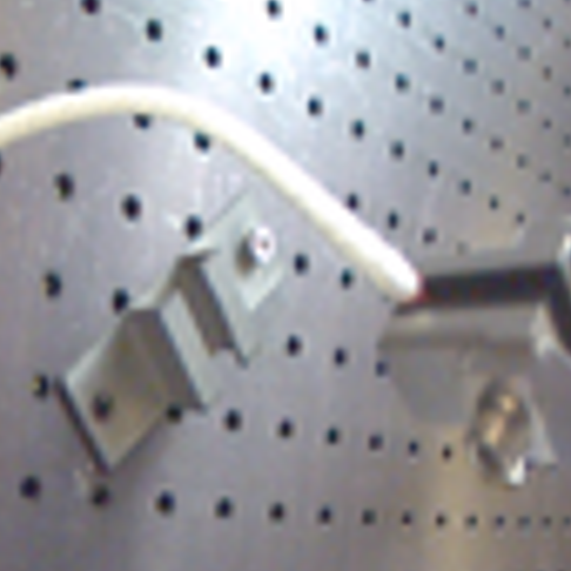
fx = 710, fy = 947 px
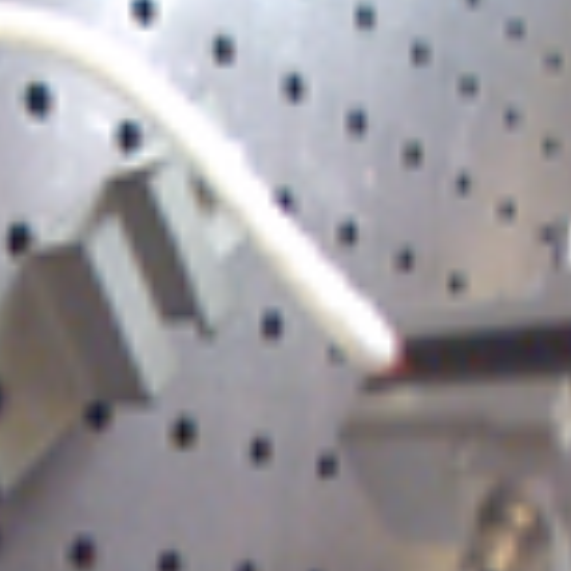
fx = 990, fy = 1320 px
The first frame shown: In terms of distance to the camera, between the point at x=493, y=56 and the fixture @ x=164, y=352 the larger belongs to the point at x=493, y=56.
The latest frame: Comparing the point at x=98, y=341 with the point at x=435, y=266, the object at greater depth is the point at x=435, y=266.
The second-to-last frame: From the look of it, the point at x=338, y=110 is 11.4 inches from the camera.
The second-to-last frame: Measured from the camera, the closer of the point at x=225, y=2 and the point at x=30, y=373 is the point at x=30, y=373.
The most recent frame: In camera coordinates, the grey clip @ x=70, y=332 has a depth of 8.2 inches.
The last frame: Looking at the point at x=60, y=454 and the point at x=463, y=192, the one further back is the point at x=463, y=192.
